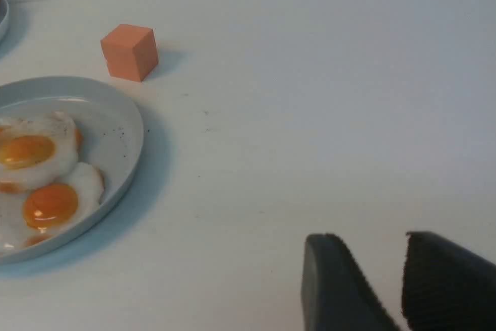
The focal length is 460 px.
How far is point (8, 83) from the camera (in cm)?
39.9
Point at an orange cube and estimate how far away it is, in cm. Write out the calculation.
Position in the image: (129, 51)
Edge pixels: (124, 24), (135, 81)
Span in pixels = sqrt((135 - 124)**2 + (81 - 24)**2) = 58 px
Actual span ~ 5.3 cm
Depth = focal length * actual span / span in pixels = 460 * 5.3 / 58 = 42.0 cm
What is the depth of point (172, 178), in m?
0.325
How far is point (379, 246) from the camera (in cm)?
26.6
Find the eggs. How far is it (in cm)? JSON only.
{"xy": [27, 155], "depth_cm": 32.9}
